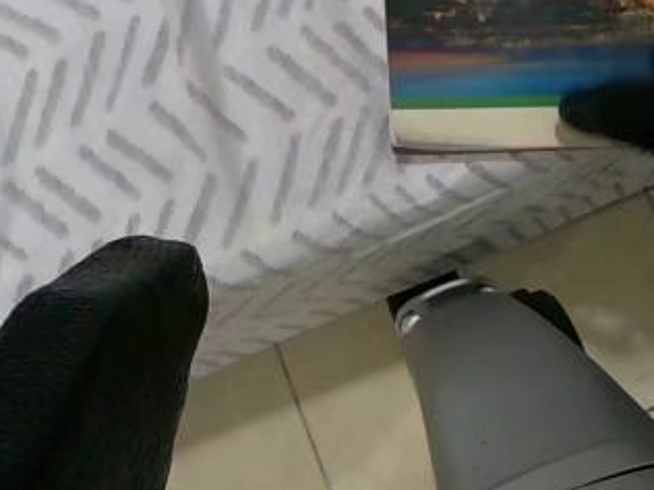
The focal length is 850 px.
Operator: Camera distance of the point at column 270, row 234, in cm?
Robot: Roughly 33.1 cm from the viewpoint.
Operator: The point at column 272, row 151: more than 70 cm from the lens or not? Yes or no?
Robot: No.
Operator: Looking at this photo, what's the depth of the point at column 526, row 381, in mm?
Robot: It's 325 mm away.
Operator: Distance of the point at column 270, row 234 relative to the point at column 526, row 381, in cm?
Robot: It's about 11.5 cm.
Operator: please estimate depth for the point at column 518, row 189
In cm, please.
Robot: Roughly 34.3 cm from the viewpoint.
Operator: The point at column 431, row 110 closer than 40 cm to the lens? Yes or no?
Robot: Yes.
